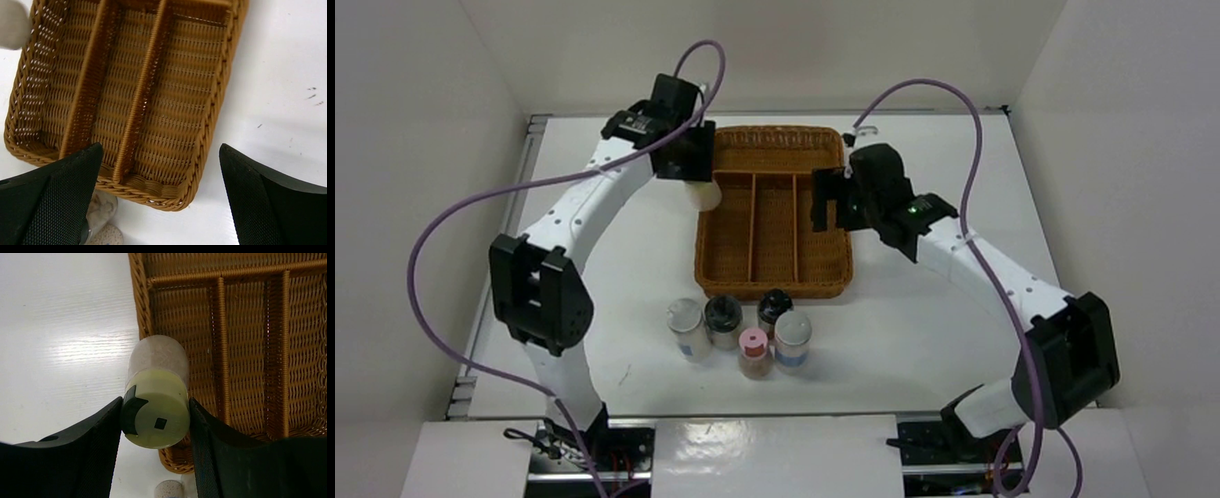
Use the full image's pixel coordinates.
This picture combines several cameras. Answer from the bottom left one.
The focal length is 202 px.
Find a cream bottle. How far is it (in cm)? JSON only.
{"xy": [157, 390], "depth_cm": 12.1}
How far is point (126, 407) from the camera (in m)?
0.123
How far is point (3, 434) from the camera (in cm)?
33.1
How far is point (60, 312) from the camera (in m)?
0.293
